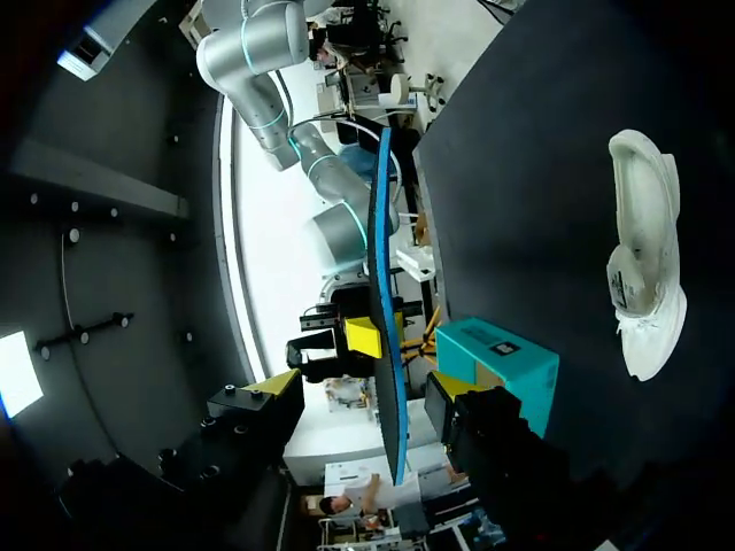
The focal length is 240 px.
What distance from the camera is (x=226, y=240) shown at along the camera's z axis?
2.72 metres

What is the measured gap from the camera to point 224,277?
2672 mm

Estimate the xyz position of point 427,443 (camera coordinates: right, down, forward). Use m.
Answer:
(0.850, 2.226, 2.715)

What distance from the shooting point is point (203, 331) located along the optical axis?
2.71 meters

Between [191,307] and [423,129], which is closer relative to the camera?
[423,129]

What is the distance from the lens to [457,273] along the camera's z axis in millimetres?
777

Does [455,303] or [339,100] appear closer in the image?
[455,303]

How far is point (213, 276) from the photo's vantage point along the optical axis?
2690mm

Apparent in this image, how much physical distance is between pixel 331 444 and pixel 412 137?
393.4 centimetres

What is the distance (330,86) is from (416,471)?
5392 millimetres

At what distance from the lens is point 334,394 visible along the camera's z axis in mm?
3281

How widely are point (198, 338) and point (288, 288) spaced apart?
59.40 inches

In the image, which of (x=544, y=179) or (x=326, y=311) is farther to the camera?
(x=544, y=179)

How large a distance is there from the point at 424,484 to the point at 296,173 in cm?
423.6

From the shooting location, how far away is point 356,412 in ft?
10.82

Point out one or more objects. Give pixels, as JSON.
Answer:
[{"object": "white shoe", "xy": [643, 264]}]

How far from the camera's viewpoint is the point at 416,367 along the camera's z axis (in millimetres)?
3230

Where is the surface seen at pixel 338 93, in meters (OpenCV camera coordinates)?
(-0.395, -2.694, 2.700)
